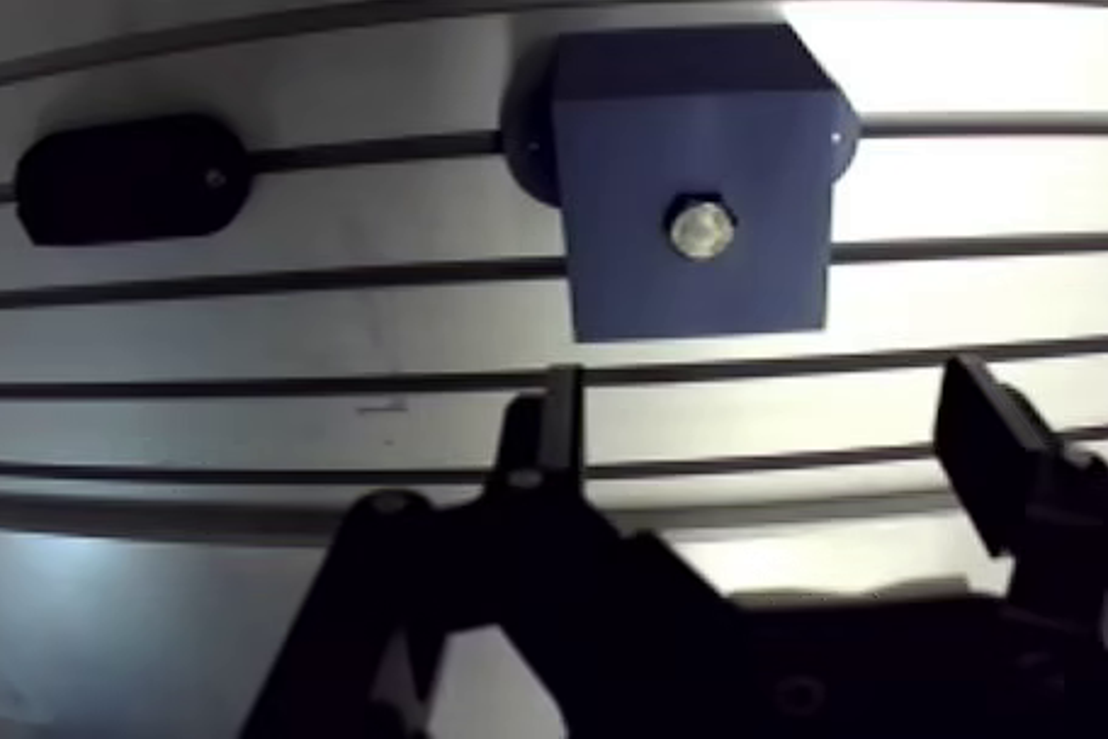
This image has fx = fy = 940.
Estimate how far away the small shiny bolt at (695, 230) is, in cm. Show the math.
Real size ≈ 1.8 cm
Opposite edges: (669, 230), (735, 230)
Size in the image = 735 - 669 = 66 px
Distance = focal length * real size / size in the image = 940 * 1.8 / 66 = 25.6 cm
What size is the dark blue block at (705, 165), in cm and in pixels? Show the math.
Real size ≈ 9.3 cm
Opposite edges: (698, 31), (714, 334)
Size in the image = sqrt((714 - 698)^2 + (334 - 31)^2) = 303 px
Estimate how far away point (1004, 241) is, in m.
0.340
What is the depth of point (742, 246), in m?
0.258
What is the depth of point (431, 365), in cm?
36.5
